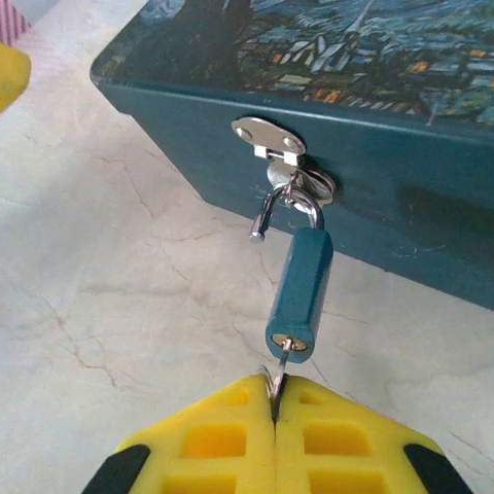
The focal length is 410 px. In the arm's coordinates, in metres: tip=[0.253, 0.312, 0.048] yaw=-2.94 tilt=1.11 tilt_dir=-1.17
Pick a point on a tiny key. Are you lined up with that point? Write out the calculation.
Tiny key: pixel (276, 380)
Going straight down, the gripper lands at: (322, 432)
Gap right in the image ~ 0.004 m
Gap up in the image ~ 0.001 m
Image right, in the arm's axes = (cos(yaw), sin(yaw)) = (cos(-2.94), sin(-2.94)) = (-0.980, -0.200)
Image up, in the arm's axes = (-sin(yaw), cos(yaw)) = (0.200, -0.980)
Move = gap right * image right + gap up * image up = 0.004 * (-0.980, -0.200) + 0.001 * (0.200, -0.980) = (-0.004, -0.002) m
New position = tip + move = (0.253, 0.312) + (-0.004, -0.002) = (0.249, 0.310) m
Distance to move = sqrt((-0.004)**2 + (-0.002)**2) = 0.004 m
Lined up (within 0.02 m)? 0.004 < 0.02, so yes
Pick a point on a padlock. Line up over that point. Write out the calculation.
Padlock: pixel (300, 289)
Going straight down, the gripper lands at: (322, 432)
Gap right in the image ~ 0.012 m, ignoring height (the point only appears left of the landing spot because of the viewpoint)
Gap up in the image ~ 0.018 m
Image right, in the arm's axes = (cos(yaw), sin(yaw)) = (cos(-2.94), sin(-2.94)) = (-0.980, -0.200)
Image up, in the arm's axes = (-sin(yaw), cos(yaw)) = (0.200, -0.980)
Move = gap right * image right + gap up * image up = 0.012 * (-0.980, -0.200) + 0.018 * (0.200, -0.980) = (-0.008, -0.020) m
New position = tip + move = (0.253, 0.312) + (-0.008, -0.020) = (0.245, 0.292) m
Distance to move = sqrt((-0.008)**2 + (-0.020)**2) = 0.022 m
Lined up to begin with (within 0.02 m)? 0.022 >= 0.02, so no
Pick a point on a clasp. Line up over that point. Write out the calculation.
Clasp: pixel (269, 137)
Going straight down, the gripper lands at: (322, 432)
Gap right in the image ~ 0.010 m, ignoring height (the point only appears left of the landing spot because of the viewpoint)
Gap up in the image ~ 0.054 m
Image right, in the arm's axes = (cos(yaw), sin(yaw)) = (cos(-2.94), sin(-2.94)) = (-0.980, -0.200)
Image up, in the arm's axes = (-sin(yaw), cos(yaw)) = (0.200, -0.980)
Move = gap right * image right + gap up * image up = 0.010 * (-0.980, -0.200) + 0.054 * (0.200, -0.980) = (0.001, -0.055) m
New position = tip + move = (0.253, 0.312) + (0.001, -0.055) = (0.254, 0.257) m
Distance to move = sqrt(0.001**2 + (-0.055)**2) = 0.055 m
Lined up to begin with (within 0.02 m)? 0.055 >= 0.02, so no
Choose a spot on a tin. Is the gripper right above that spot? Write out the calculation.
Tin: pixel (438, 206)
Going straight down, the gripper lands at: (322, 432)
Gap right in the image ~ 0.044 m
Gap up in the image ~ 0.033 m
Image right, in the arm's axes = (cos(yaw), sin(yaw)) = (cos(-2.94), sin(-2.94)) = (-0.980, -0.200)
Image up, in the arm's axes = (-sin(yaw), cos(yaw)) = (0.200, -0.980)
Move = gap right * image right + gap up * image up = 0.044 * (-0.980, -0.200) + 0.033 * (0.200, -0.980) = (-0.037, -0.041) m
New position = tip + move = (0.253, 0.312) + (-0.037, -0.041) = (0.216, 0.271) m
Distance to move = sqrt((-0.037)**2 + (-0.041)**2) = 0.055 m
Lined up (within 0.02 m)? 0.055 >= 0.02, so no
